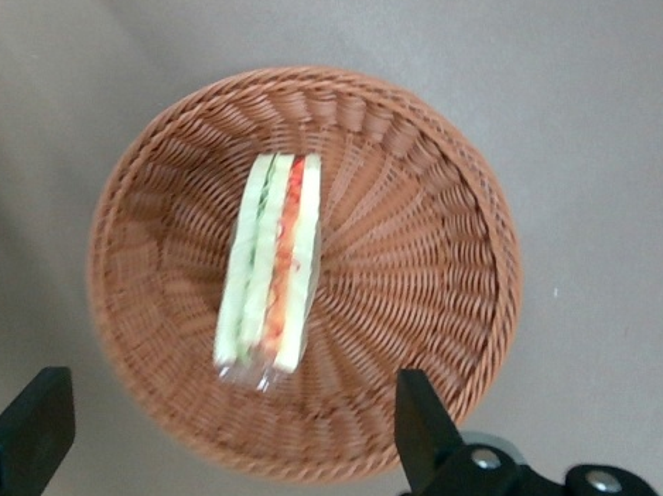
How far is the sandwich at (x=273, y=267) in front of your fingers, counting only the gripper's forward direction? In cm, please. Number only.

16.5

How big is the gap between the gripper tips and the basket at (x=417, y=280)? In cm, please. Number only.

26.3

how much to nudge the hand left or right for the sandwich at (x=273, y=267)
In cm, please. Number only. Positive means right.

+0.9

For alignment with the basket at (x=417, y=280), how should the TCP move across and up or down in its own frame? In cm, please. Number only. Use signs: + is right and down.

(+11.5, +4.5)

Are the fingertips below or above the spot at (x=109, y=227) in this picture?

below

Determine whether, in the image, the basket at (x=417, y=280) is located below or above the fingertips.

above

